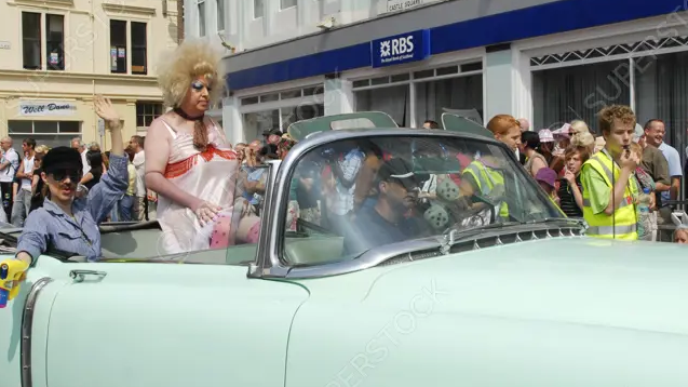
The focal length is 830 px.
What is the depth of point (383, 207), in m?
2.752
